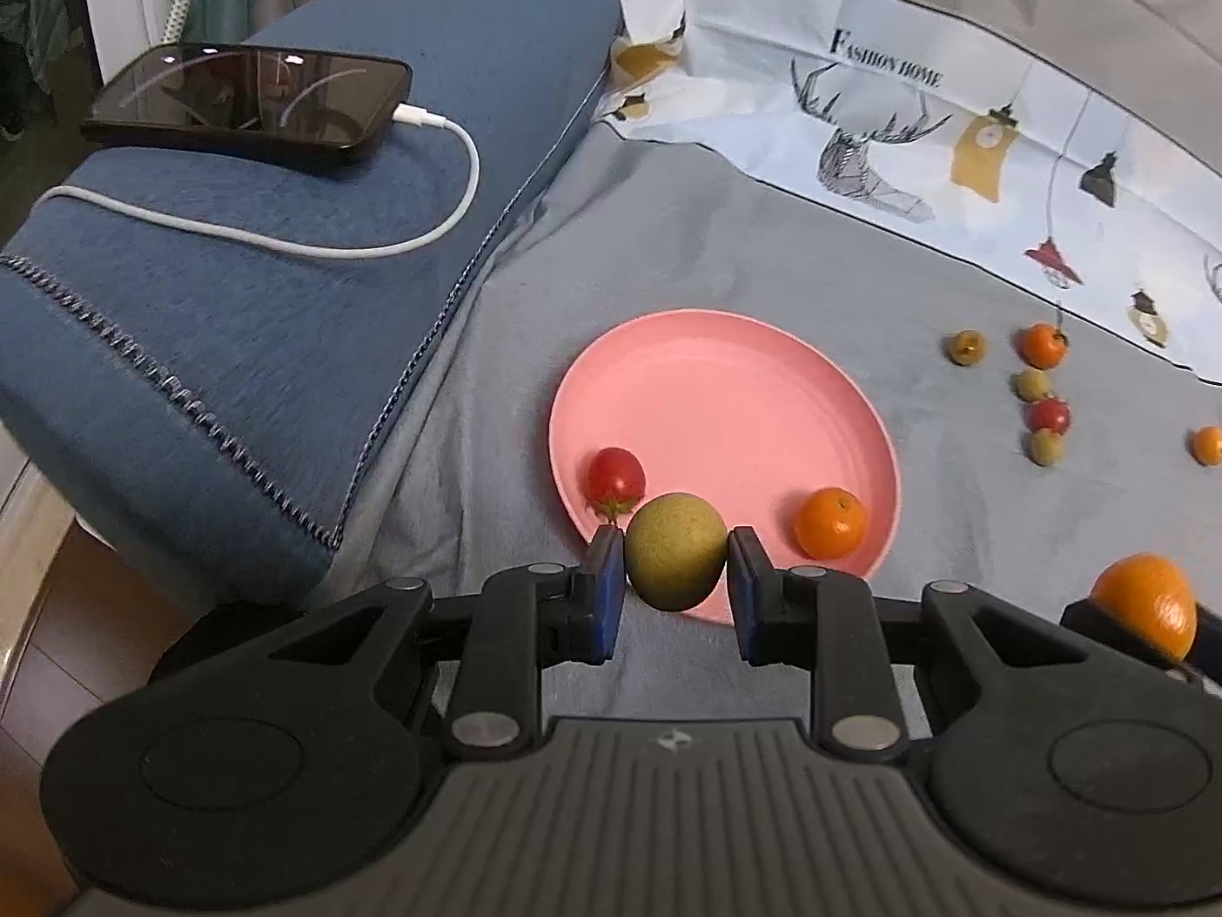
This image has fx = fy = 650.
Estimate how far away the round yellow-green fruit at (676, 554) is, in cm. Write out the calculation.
Real span ≈ 2.5 cm
Edge pixels: (676, 493), (676, 610)
Span in pixels = 610 − 493 = 117 px
Depth = focal length × real span ÷ span in pixels = 650 × 2.5 ÷ 117 = 13.9 cm
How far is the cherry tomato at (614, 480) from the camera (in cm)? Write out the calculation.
Real span ≈ 3.2 cm
Edge pixels: (591, 504), (636, 459)
Span in pixels = √((636 − 591)² + (504 − 459)²) = 64 px
Depth = focal length × real span ÷ span in pixels = 650 × 3.2 ÷ 64 = 32.5 cm
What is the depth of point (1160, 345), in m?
0.56
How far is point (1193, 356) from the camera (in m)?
0.57
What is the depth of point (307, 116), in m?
0.22
